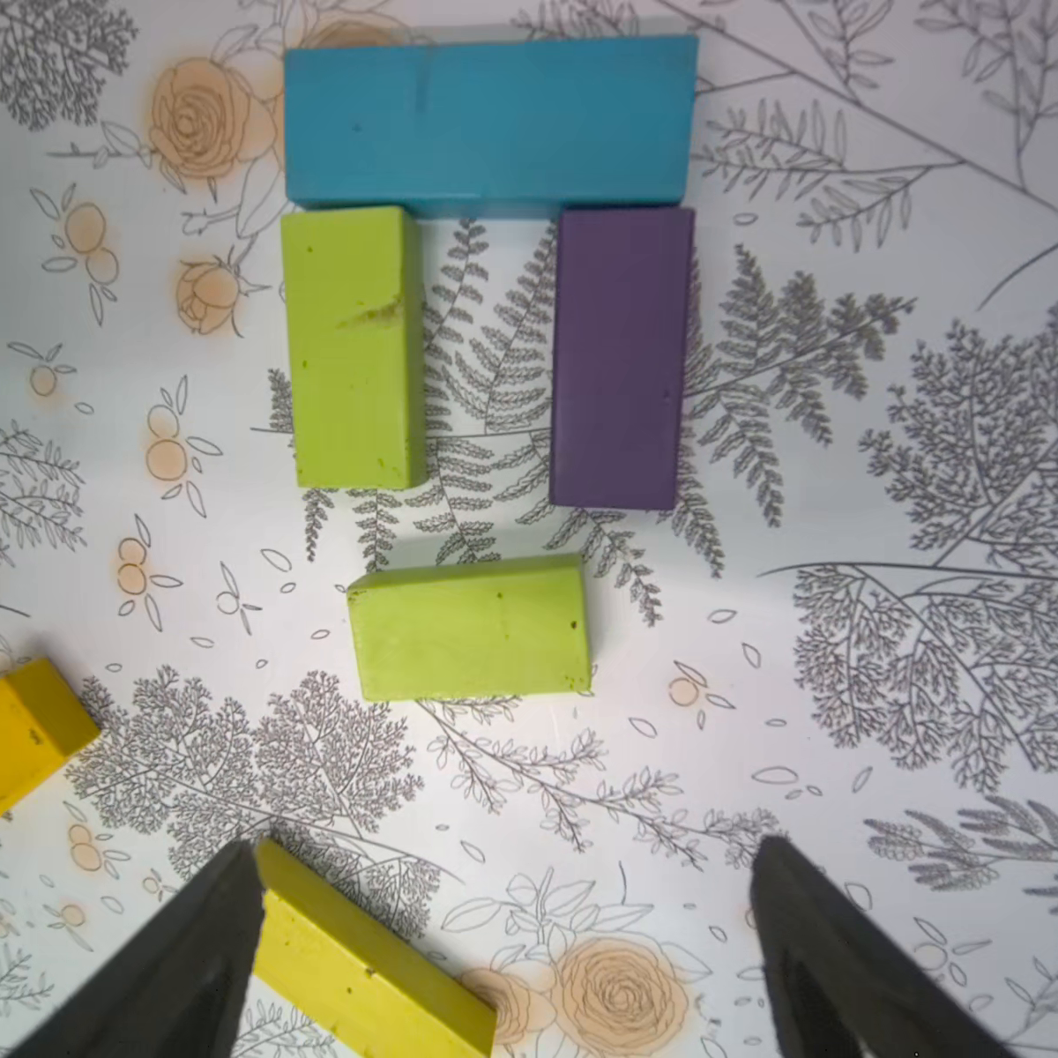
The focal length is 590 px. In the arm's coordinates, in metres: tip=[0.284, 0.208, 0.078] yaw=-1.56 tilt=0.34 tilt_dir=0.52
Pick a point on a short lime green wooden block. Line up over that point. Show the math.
Short lime green wooden block: pixel (473, 631)
Going straight down, the gripper lands at: (543, 686)
Gap right in the picture ~ -0.016 m
Gap up in the picture ~ 0.018 m
Picture right, in the arm's axes = (cos(yaw), sin(yaw)) = (cos(-1.56), sin(-1.56)) = (0.011, -1.000)
Picture up, in the arm's axes = (-sin(yaw), cos(yaw)) = (1.000, 0.011)
Move = gap right * picture right + gap up * picture up = -0.016 * (0.011, -1.000) + 0.018 * (1.000, 0.011) = (0.018, 0.016) m
Goal = tip + move = (0.284, 0.208) + (0.018, 0.016) = (0.302, 0.224) m
Distance to move = sqrt(0.018**2 + 0.016**2) = 0.024 m
Lined up to begin with (within 0.02 m)? 0.024 >= 0.02, so no
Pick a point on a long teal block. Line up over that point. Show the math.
Long teal block: pixel (491, 122)
Going straight down, the gripper lands at: (543, 686)
Gap right in the picture ~ -0.012 m
Gap up in the picture ~ 0.125 m
Picture right, in the arm's axes = (cos(yaw), sin(yaw)) = (cos(-1.56), sin(-1.56)) = (0.011, -1.000)
Picture up, in the arm's axes = (-sin(yaw), cos(yaw)) = (1.000, 0.011)
Move = gap right * picture right + gap up * picture up = -0.012 * (0.011, -1.000) + 0.125 * (1.000, 0.011) = (0.125, 0.013) m
Goal = tip + move = (0.284, 0.208) + (0.125, 0.013) = (0.409, 0.221) m
Distance to move = sqrt(0.125**2 + 0.013**2) = 0.126 m
Lined up to begin with (within 0.02 m)? 0.126 >= 0.02, so no
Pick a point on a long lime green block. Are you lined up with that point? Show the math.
Long lime green block: pixel (355, 353)
Going straight down, the gripper lands at: (543, 686)
Gap right in the picture ~ -0.044 m
Gap up in the picture ~ 0.080 m
Picture right, in the arm's axes = (cos(yaw), sin(yaw)) = (cos(-1.56), sin(-1.56)) = (0.011, -1.000)
Picture up, in the arm's axes = (-sin(yaw), cos(yaw)) = (1.000, 0.011)
Move = gap right * picture right + gap up * picture up = -0.044 * (0.011, -1.000) + 0.080 * (1.000, 0.011) = (0.080, 0.045) m
Goal = tip + move = (0.284, 0.208) + (0.080, 0.045) = (0.364, 0.253) m
Distance to move = sqrt(0.080**2 + 0.045**2) = 0.092 m
Lined up (within 0.02 m)? 0.092 >= 0.02, so no
